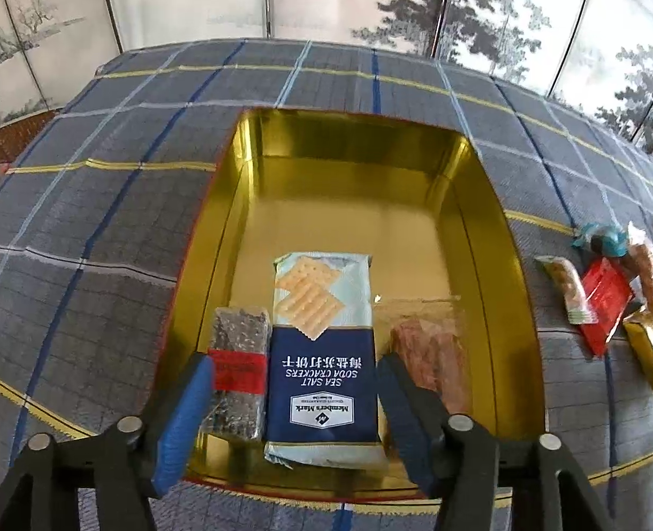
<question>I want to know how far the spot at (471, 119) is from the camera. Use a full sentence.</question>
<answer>The z-distance from the camera to the spot at (471, 119) is 0.339 m.</answer>
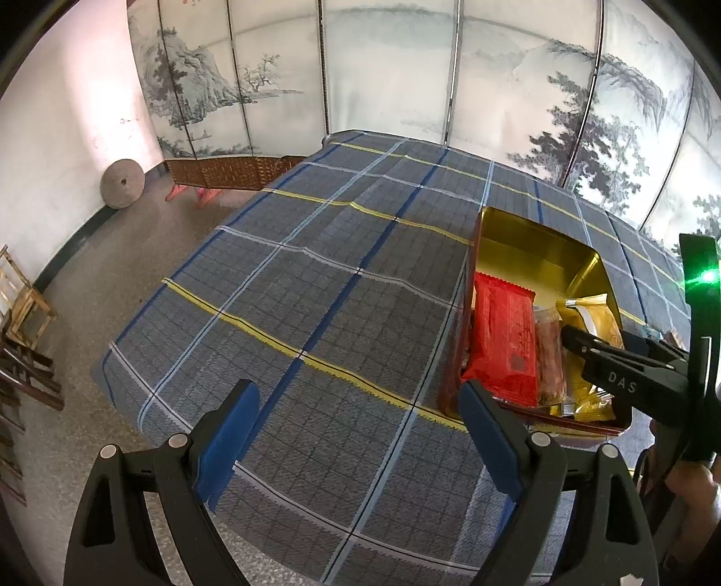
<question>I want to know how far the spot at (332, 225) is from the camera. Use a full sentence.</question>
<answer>The z-distance from the camera to the spot at (332, 225) is 0.332 m.</answer>
